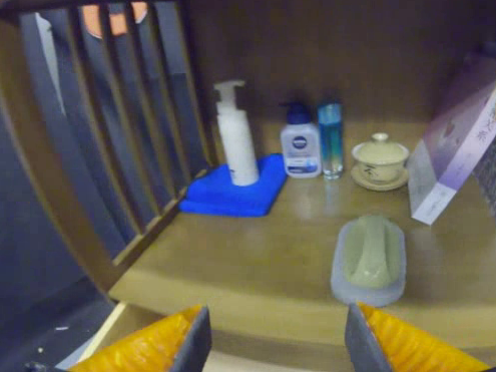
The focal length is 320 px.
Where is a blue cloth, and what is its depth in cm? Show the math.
Position in the image: (214, 199)
Opposite edges: (180, 203), (284, 181)
Size in the image = √((284 − 180)² + (203 − 181)²) = 106 px
True size ≈ 16.4 cm
Distance = focal length × true size / size in the image = 320 × 16.4 / 106 = 49.5 cm
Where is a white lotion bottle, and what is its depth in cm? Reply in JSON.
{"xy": [232, 118], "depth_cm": 46.1}
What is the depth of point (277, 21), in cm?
43.3
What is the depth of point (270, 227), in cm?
42.1
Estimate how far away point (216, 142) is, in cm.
58.9
